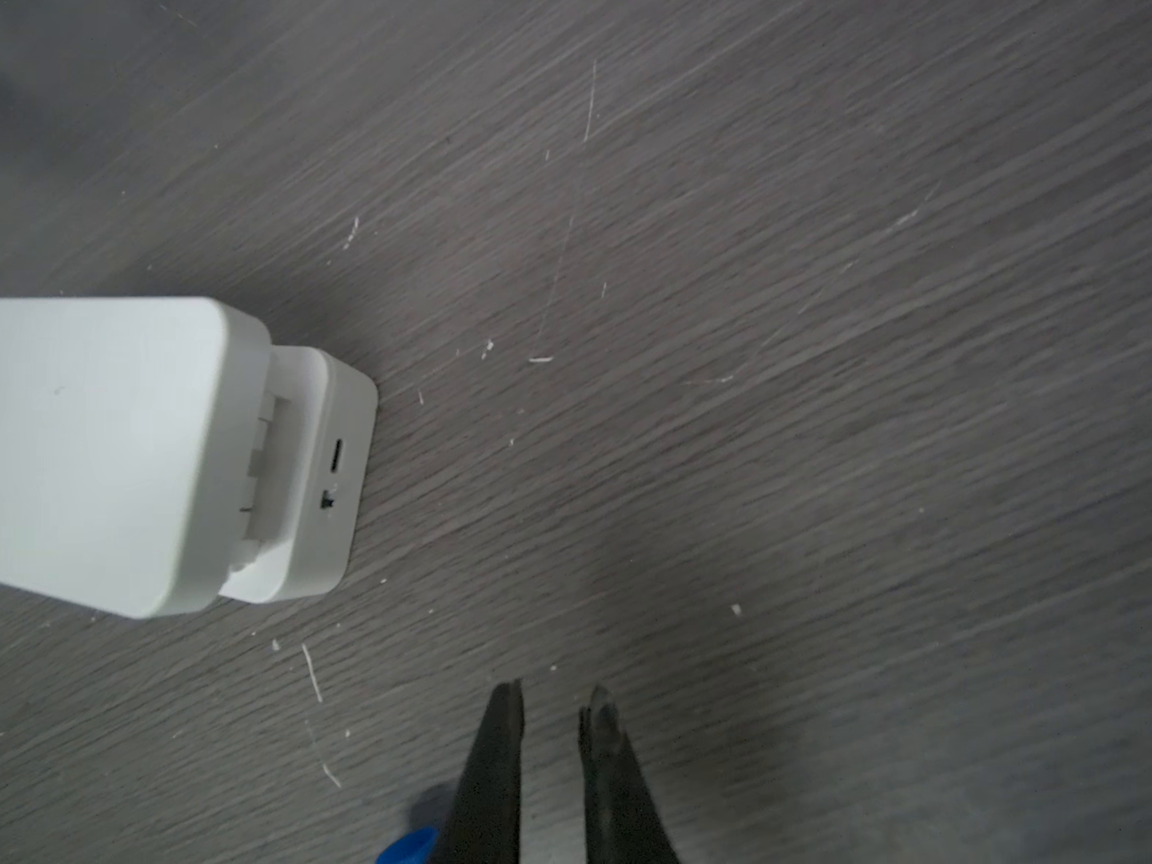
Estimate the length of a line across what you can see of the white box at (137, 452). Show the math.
Real size ≈ 6.9 cm
Endpoints: (137, 298), (137, 619)
Size in the image = 619 − 298 = 321 px
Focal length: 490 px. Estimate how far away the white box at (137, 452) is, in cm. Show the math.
Distance = focal length × real size / size in the image = 490 × 6.9 / 321 = 10.5 cm
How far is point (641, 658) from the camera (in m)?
0.123
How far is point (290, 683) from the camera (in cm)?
15.1
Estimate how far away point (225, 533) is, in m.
0.111
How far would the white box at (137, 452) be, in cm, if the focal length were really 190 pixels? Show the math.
Distance = focal length × real size / size in the image = 190 × 6.9 / 321 = 4.1 cm
